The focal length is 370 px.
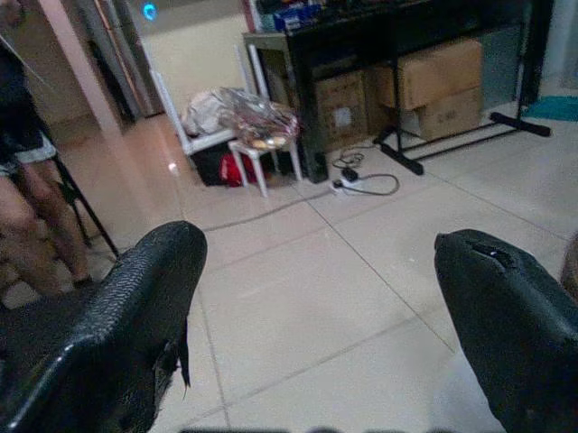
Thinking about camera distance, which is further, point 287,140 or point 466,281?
point 287,140

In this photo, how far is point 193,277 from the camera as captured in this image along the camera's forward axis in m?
0.092

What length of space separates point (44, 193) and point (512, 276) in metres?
1.409

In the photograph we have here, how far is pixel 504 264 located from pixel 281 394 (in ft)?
3.010

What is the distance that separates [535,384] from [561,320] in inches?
0.50

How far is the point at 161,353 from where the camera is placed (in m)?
0.070

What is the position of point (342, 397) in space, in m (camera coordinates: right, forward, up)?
(0.109, 0.851, -0.419)

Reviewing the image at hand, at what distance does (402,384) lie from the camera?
2.781ft

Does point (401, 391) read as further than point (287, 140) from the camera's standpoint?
No

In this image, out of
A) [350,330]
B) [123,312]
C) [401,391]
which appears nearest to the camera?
[123,312]

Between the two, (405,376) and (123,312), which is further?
(405,376)

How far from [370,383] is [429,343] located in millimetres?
184

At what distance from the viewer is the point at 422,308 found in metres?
1.009

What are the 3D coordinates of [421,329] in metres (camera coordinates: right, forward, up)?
(0.326, 0.956, -0.294)

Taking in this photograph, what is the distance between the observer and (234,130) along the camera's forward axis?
5.440ft

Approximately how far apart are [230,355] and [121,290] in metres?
1.021

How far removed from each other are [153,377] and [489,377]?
6.8cm

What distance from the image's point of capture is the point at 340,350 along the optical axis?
3.127 ft

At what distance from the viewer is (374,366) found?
89.7 cm

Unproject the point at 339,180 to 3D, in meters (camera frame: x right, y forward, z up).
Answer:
(0.189, 1.597, 0.153)

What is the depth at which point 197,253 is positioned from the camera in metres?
0.097

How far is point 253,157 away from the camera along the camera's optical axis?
1.607 metres

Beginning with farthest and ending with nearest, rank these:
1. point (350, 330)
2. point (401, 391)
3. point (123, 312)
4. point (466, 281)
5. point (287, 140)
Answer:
point (287, 140), point (350, 330), point (401, 391), point (466, 281), point (123, 312)
